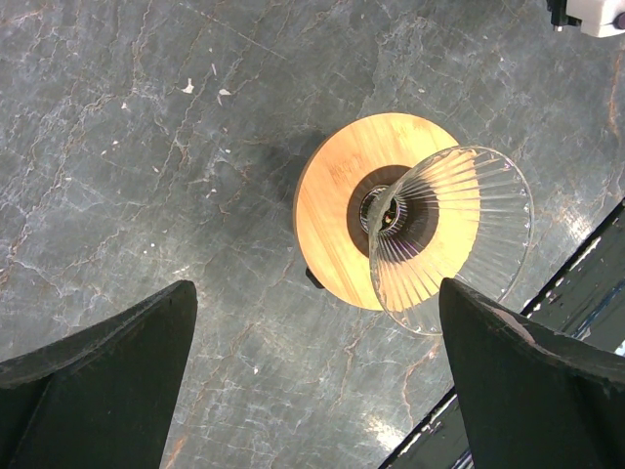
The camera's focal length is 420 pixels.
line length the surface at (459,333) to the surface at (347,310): 0.241 meters
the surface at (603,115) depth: 0.389 meters
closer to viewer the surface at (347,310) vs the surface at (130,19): the surface at (130,19)
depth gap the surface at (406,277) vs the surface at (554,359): 0.183 meters
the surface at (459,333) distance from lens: 0.125 meters
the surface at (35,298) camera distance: 0.305 meters
